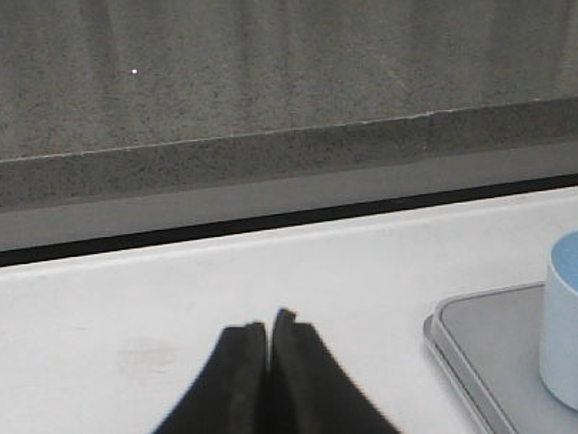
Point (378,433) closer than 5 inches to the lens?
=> yes
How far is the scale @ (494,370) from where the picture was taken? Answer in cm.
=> 42.1 centimeters
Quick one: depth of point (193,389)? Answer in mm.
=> 96 millimeters
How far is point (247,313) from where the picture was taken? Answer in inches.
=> 20.4 inches
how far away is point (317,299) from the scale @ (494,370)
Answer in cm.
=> 15.0 centimeters
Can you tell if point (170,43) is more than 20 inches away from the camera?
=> yes
